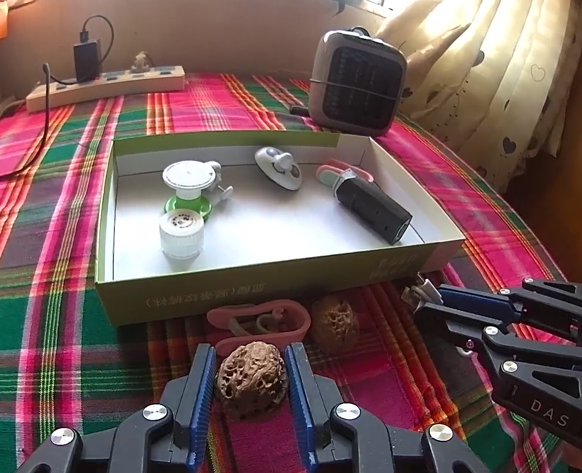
* **the spot at pixel (93, 443) z-depth:** 0.055 m.
* **the spot at pixel (284, 333) depth from viewpoint:** 0.141 m.
* **the spot at pixel (117, 156) depth (from camera):** 0.213 m.
* **the spot at pixel (241, 348) camera range:** 0.107 m.
